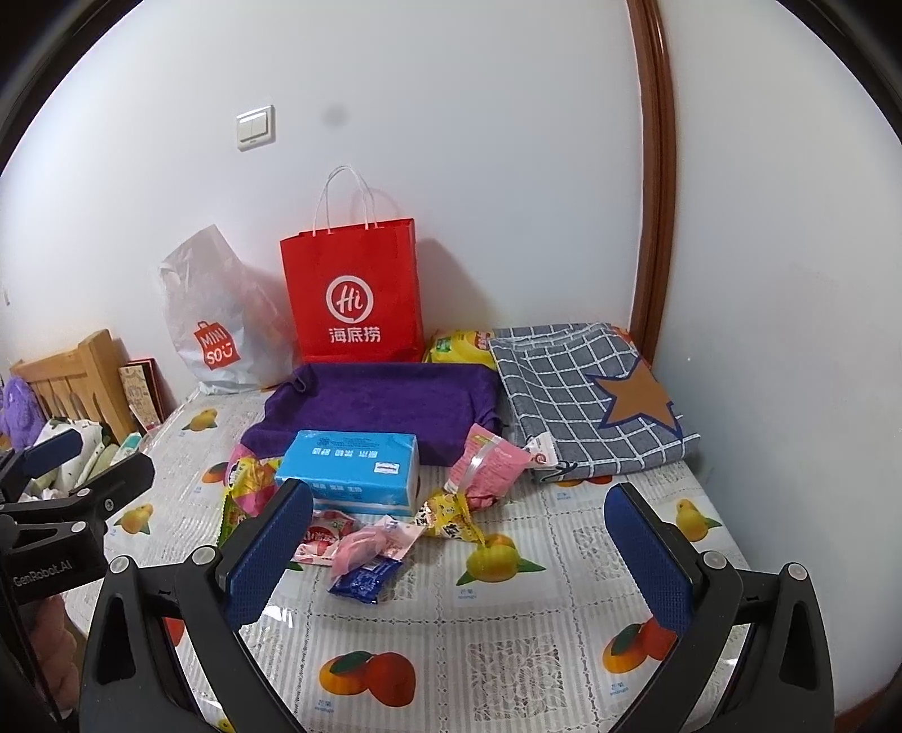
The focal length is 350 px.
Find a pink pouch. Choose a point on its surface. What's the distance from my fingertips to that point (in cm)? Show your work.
Where the fingertips would meet: pixel (459, 479), depth ~ 12.9 cm
Pink pouch: pixel (490, 464), depth ~ 35.3 cm
Ahead = object depth - fingertip depth = 35.3 - 12.9 = 22.4 cm
Right of the fingertips ~ 3.4 cm
Down from the fingertips ~ 4.7 cm
Straight-line distance = sqrt(ahead**2 + right**2 + down**2) = sqrt(22.4**2 + 3.4**2 + 4.7**2) = 23.1 cm
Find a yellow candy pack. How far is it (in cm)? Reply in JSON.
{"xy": [455, 347], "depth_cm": 62.7}
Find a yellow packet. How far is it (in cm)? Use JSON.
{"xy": [443, 515], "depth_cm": 32.4}
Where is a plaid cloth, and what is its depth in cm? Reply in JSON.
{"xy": [546, 365], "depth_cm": 58.5}
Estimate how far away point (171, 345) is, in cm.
69.6
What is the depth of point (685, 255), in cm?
52.1
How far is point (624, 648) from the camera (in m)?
0.214
